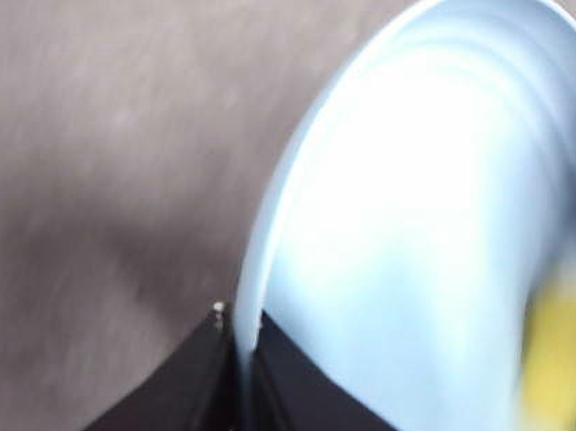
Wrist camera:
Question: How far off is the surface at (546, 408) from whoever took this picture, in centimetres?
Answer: 19.1 centimetres.

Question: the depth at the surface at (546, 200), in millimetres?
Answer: About 206 millimetres.

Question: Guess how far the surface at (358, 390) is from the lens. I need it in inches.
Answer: The surface at (358, 390) sits about 6.2 inches away.

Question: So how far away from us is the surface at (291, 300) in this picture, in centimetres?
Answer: About 14.4 centimetres.

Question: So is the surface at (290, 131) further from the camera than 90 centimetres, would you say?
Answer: Nope.

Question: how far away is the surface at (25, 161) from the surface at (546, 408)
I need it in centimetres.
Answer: About 26.6 centimetres apart.

